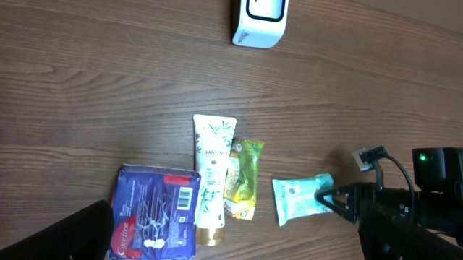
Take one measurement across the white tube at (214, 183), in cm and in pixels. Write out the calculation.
Actual size ~ 21.3 cm
Endpoints: (214, 116), (214, 245)
Size in the image = 245 - 116 = 129 px
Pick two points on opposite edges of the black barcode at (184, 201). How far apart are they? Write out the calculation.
Actual size ~ 3.4 cm
Endpoints: (183, 209), (186, 187)
Size in the image = sqrt((186 - 183)**2 + (209 - 187)**2) = 22 px
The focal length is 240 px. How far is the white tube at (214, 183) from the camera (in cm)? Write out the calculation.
Distance = focal length * actual size / size in the image = 240 * 21.3 / 129 = 39.6 cm
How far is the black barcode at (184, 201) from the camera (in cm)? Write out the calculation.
Distance = focal length * actual size / size in the image = 240 * 3.4 / 22 = 37.1 cm
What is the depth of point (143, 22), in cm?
40.5
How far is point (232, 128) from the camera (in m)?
0.421
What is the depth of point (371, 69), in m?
0.557
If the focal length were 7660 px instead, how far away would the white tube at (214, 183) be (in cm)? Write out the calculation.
Distance = focal length * actual size / size in the image = 7660 * 21.3 / 129 = 1264.8 cm
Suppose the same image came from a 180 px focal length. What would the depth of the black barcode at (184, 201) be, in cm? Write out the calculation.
Distance = focal length * actual size / size in the image = 180 * 3.4 / 22 = 27.8 cm
